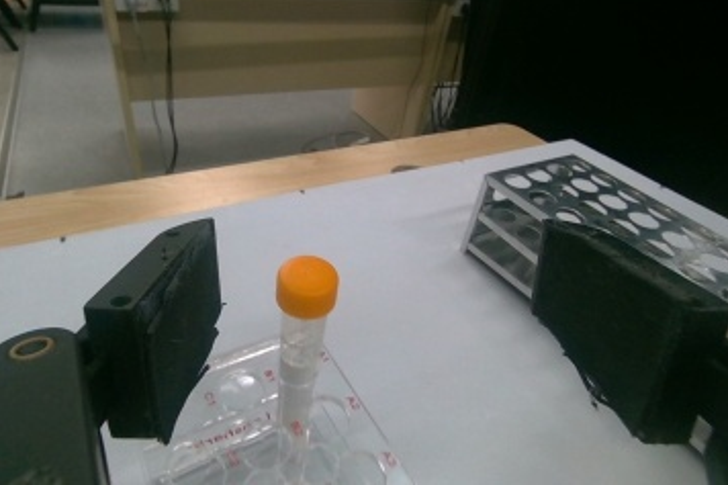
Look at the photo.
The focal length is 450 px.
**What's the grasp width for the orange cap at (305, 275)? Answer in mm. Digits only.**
19

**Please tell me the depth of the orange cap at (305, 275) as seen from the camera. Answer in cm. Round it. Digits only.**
15

